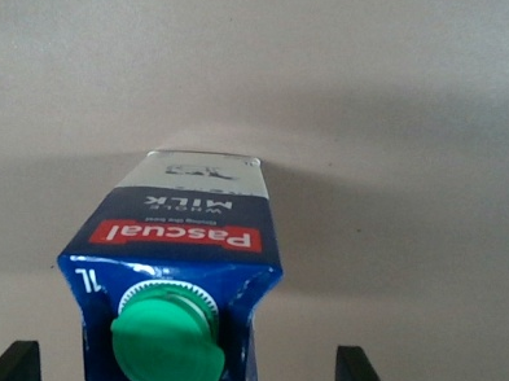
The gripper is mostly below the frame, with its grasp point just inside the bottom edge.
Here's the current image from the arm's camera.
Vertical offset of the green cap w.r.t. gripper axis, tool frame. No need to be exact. up: 2 cm
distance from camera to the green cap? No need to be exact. 15 cm
